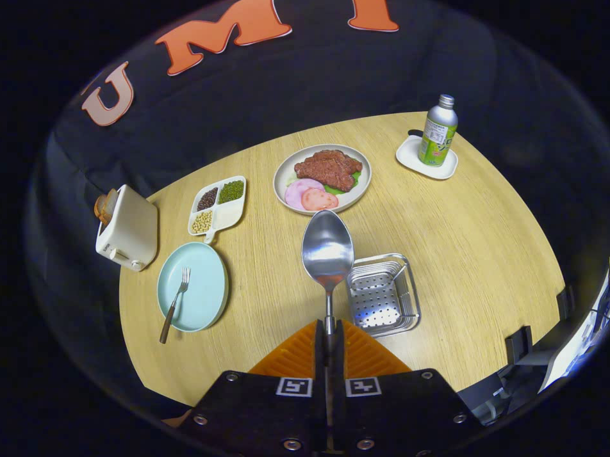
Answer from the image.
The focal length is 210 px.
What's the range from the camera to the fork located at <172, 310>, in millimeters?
334 millimeters.
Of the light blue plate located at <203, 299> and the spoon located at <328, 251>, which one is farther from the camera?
The light blue plate.
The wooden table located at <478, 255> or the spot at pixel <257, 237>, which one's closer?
The wooden table located at <478, 255>.
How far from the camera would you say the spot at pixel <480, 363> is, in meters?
0.177 meters.
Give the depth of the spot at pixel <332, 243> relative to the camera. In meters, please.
0.162 meters.
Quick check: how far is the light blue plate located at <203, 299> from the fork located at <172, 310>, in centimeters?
8.1 centimeters.
